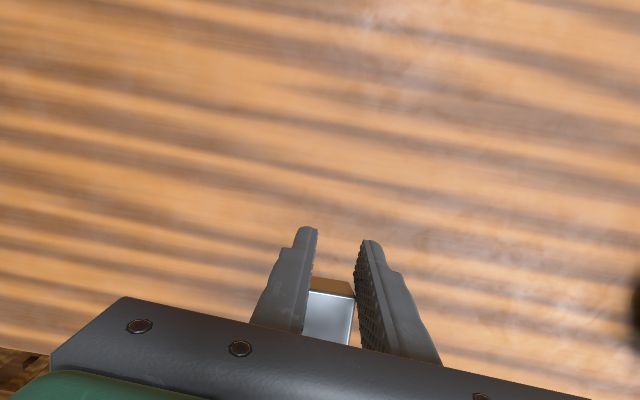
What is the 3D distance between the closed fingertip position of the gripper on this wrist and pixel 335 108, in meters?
0.211

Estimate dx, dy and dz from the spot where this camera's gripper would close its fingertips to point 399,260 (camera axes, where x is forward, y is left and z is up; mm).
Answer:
(203, -88, -44)

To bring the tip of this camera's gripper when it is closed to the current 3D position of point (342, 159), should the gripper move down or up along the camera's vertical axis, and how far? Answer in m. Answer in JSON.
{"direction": "up", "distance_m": 0.077}

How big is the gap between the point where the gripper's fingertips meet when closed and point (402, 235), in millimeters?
215

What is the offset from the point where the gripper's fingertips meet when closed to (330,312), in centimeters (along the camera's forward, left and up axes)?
(-2.6, 0.4, -2.5)

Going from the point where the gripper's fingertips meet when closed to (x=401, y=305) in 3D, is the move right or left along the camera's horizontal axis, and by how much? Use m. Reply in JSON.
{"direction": "right", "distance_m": 0.020}

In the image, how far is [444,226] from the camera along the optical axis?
14.70 inches

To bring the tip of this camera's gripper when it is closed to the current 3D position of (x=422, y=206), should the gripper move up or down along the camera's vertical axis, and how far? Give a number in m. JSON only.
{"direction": "up", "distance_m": 0.023}

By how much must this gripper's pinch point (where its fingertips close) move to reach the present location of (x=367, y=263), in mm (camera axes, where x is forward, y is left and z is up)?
(-33, -13, 0)

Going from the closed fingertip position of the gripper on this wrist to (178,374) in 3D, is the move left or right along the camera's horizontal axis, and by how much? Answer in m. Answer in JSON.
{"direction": "left", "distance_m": 0.034}

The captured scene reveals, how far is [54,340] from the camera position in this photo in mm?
435

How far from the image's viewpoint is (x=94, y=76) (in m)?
0.350

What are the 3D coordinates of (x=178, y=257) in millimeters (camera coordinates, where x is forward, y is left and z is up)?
(397, 179, -73)

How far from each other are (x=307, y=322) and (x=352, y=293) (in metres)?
0.027

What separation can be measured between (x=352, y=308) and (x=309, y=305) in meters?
0.021

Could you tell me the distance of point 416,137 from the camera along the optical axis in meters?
0.351

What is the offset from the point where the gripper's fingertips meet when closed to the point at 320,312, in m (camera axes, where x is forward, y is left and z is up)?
(-0.027, 0.009, -0.025)

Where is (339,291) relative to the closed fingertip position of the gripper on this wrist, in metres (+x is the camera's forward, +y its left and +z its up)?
(-0.022, -0.001, -0.016)

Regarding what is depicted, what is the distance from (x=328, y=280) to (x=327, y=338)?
3.6 centimetres

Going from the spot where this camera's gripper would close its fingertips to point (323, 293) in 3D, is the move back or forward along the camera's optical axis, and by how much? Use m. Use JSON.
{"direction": "back", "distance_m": 0.026}
